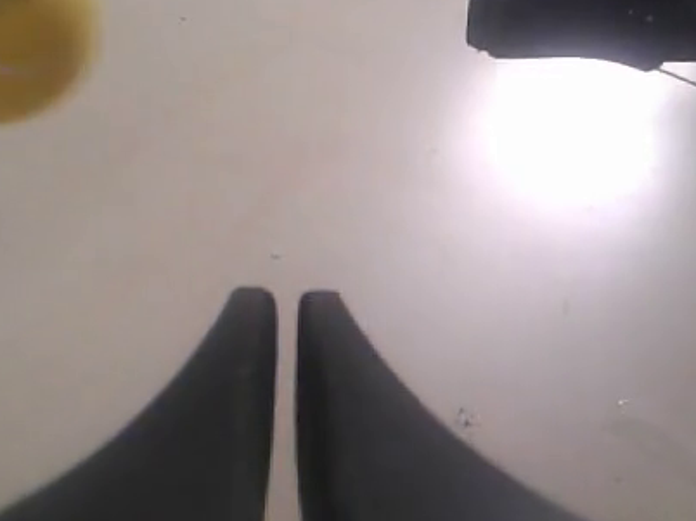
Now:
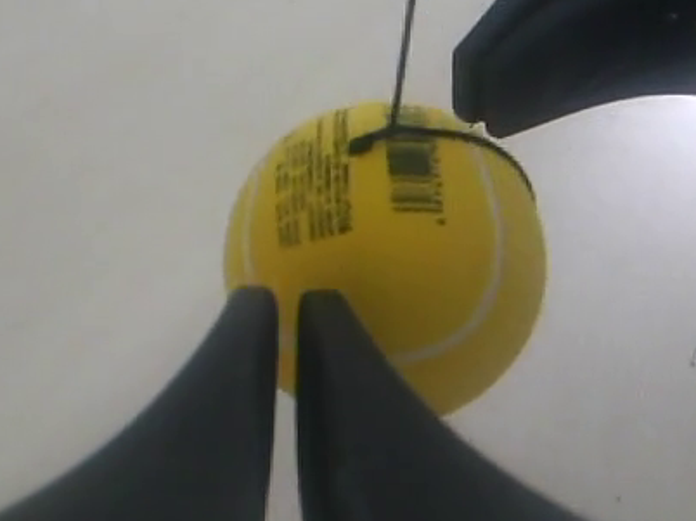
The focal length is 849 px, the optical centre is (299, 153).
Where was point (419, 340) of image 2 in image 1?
hidden
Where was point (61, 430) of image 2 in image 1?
out of view
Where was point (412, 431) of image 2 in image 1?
on the gripper
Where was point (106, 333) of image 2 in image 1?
out of view
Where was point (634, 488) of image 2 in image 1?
out of view
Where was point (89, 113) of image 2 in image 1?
out of view
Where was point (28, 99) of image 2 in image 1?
out of view
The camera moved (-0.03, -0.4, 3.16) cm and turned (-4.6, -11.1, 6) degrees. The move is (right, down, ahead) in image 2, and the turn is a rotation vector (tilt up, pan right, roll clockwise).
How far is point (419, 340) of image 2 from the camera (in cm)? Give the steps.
Match in image 1: hidden, so can't triangulate
Estimated depth ≈ 14.7 cm
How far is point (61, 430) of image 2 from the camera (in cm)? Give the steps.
Match in image 1: out of view, so can't triangulate
Estimated depth ≈ 31.7 cm
